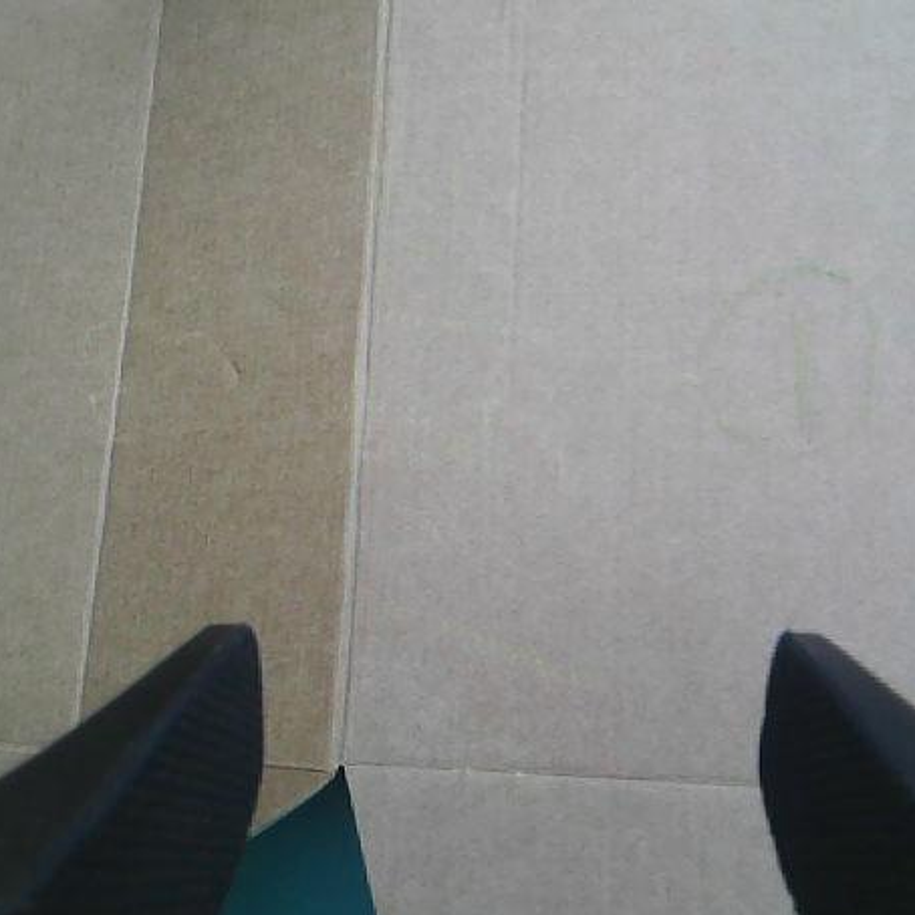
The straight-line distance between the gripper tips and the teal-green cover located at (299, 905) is 20 cm.
